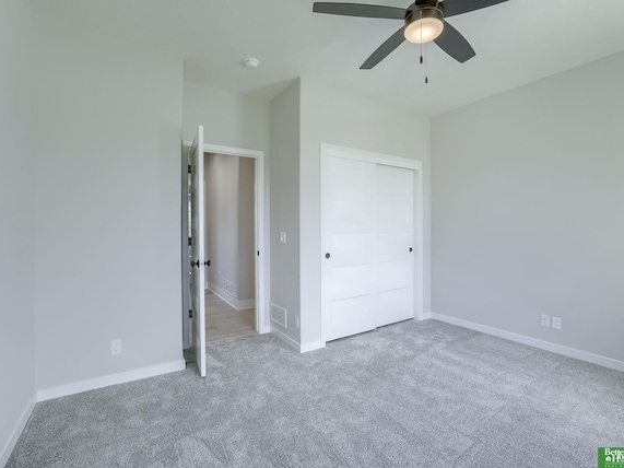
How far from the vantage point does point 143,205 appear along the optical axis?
8.78 ft

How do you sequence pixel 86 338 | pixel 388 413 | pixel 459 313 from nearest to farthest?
1. pixel 388 413
2. pixel 86 338
3. pixel 459 313

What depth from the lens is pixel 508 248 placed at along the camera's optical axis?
3.40 metres

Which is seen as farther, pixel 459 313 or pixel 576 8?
pixel 459 313

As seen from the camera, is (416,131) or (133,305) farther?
(416,131)

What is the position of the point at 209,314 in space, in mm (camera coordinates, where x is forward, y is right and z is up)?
(4590, -1493, -1179)

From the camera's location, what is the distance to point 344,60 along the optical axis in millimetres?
2857

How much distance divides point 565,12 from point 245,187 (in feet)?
13.3

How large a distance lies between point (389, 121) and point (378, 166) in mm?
587

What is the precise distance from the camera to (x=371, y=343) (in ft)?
11.0

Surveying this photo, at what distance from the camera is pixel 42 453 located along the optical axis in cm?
180

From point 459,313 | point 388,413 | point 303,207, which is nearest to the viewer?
point 388,413

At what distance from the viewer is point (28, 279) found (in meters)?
2.23

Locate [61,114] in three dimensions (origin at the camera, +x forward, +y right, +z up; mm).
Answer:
(2421, -1884, 905)

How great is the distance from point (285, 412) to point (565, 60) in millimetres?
3864

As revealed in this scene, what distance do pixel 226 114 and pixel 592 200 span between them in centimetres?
384

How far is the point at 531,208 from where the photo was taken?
3205mm

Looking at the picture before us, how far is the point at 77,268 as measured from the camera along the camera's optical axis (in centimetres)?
245

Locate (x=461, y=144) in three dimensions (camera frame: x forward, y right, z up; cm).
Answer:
(388, 195, 115)

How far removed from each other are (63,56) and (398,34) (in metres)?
2.50

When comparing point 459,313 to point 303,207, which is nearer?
point 303,207

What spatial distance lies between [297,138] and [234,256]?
2.57m

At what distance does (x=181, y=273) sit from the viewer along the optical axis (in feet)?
10.3
